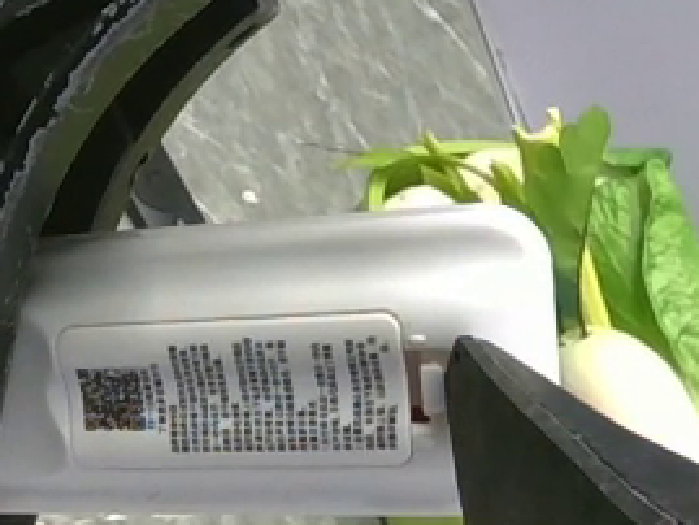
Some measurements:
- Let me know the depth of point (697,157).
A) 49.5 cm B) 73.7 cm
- B
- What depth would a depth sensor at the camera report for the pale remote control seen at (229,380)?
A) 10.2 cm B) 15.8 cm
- B
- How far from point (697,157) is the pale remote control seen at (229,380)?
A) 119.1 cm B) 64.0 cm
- B
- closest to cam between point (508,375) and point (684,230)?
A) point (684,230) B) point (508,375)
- B
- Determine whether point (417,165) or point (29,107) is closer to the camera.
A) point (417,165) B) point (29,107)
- B
